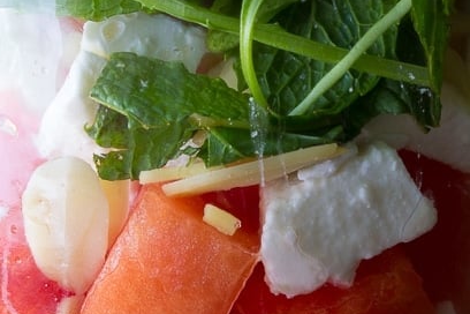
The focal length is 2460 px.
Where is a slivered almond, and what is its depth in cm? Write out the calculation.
Pixel: (250, 171)
Endpoints: (164, 192), (341, 149)
Apparent span = √((341 - 164)² + (192 - 149)²) = 182 px
Actual span ≈ 2.1 cm
Distance from the camera = focal length × actual span / apparent span = 2460 × 2.1 / 182 = 28.4 cm
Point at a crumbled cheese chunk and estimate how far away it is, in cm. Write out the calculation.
Pixel: (339, 218)
Endpoints: (262, 260), (411, 178)
Apparent span = √((411 - 262)² + (260 - 178)²) = 170 px
Actual span ≈ 2.0 cm
Distance from the camera = focal length × actual span / apparent span = 2460 × 2.0 / 170 = 28.9 cm
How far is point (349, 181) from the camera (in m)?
0.286
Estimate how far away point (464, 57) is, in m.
0.294
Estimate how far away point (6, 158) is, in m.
0.302
